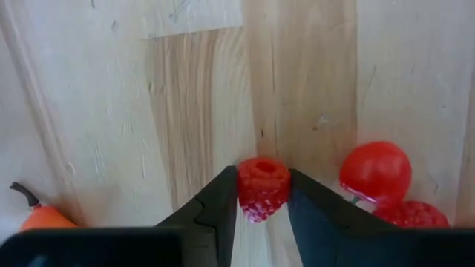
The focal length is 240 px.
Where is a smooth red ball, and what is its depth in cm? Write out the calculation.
Position in the image: (375, 170)
Endpoints: (364, 199), (391, 143)
Span in pixels = sqrt((391 - 364)^2 + (199 - 143)^2) = 62 px
Actual span ≈ 2.5 cm
Distance from the camera = focal length * actual span / span in pixels = 240 * 2.5 / 62 = 9.7 cm
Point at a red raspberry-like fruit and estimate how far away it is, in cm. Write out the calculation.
Position in the image: (261, 188)
Endpoints: (263, 156), (263, 220)
Span in pixels = 220 - 156 = 64 px
Actual span ≈ 2.6 cm
Distance from the camera = focal length * actual span / span in pixels = 240 * 2.6 / 64 = 9.8 cm
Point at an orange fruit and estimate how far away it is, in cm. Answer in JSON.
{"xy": [44, 217], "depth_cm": 11.2}
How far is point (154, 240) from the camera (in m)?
0.04
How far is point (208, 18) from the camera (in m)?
0.09
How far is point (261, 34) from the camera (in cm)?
9.3
